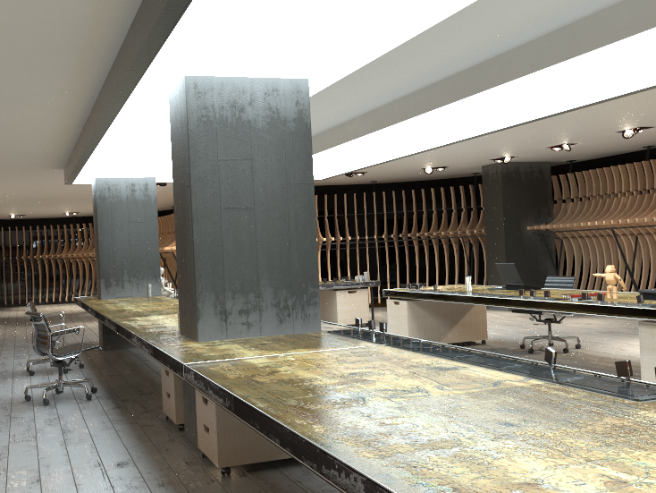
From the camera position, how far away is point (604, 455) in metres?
2.12

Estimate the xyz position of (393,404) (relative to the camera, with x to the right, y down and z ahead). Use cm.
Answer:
(24, 58, 291)

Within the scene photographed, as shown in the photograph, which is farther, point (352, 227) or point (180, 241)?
point (352, 227)

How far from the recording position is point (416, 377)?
349 cm

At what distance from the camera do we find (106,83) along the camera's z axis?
6.26m

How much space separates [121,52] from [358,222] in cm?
1623

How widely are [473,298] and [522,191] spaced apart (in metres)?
6.29

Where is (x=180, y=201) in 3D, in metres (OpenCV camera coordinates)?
(-1.05, -0.32, 5.61)

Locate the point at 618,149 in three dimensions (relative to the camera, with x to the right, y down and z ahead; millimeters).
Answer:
(5008, -1664, 13824)

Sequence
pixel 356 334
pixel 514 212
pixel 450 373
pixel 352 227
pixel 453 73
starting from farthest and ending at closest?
pixel 352 227, pixel 514 212, pixel 453 73, pixel 356 334, pixel 450 373

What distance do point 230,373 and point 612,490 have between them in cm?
231

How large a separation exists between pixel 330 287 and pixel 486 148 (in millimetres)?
3323

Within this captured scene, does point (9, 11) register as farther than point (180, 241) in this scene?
No

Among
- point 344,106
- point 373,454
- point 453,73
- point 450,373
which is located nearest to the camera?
point 373,454

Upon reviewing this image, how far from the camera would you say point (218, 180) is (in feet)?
17.6

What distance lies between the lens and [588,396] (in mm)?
2903

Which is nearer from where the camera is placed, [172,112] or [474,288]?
[172,112]

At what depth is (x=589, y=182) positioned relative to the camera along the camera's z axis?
14.6 m

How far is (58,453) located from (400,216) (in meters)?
17.4

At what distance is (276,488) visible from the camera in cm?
443

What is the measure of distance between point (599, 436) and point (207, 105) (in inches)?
147

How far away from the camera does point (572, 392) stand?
3.00m

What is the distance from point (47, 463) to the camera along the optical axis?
5199mm
